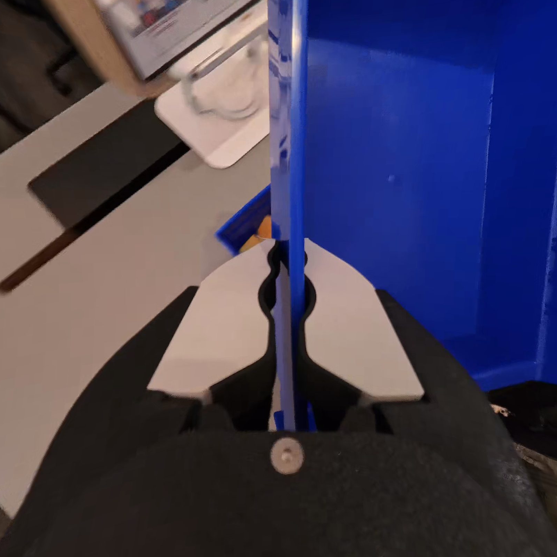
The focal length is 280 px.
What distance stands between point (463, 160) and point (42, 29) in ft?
6.355

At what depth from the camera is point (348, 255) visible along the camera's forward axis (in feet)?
0.669

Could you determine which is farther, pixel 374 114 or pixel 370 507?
pixel 374 114

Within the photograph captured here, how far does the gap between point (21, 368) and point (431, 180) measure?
53.9 cm

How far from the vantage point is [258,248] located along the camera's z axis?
0.376 ft

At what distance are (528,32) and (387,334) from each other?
261mm

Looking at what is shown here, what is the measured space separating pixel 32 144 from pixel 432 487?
1.995ft

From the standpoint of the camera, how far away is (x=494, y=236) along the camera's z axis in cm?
21.8

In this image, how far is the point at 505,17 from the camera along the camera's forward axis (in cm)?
19.0

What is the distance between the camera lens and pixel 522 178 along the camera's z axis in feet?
0.640

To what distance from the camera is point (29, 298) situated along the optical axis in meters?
0.411

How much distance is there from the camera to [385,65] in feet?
0.601

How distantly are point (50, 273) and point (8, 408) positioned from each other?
18.0 centimetres

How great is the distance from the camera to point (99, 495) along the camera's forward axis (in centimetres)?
4.8

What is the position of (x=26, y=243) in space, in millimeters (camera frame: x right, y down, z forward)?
(-362, -53, 418)

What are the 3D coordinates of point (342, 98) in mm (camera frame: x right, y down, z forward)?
(45, -124, 181)

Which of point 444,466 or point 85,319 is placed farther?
point 85,319

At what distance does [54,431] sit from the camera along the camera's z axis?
39.4 centimetres

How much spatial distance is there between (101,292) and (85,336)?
0.063m

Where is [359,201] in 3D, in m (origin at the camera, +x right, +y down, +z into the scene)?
(0.060, -0.057, 0.198)

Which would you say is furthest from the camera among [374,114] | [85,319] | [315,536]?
[85,319]

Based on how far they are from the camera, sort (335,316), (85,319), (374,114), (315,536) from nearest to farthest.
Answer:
(315,536)
(335,316)
(374,114)
(85,319)

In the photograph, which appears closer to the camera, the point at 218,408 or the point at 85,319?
the point at 218,408
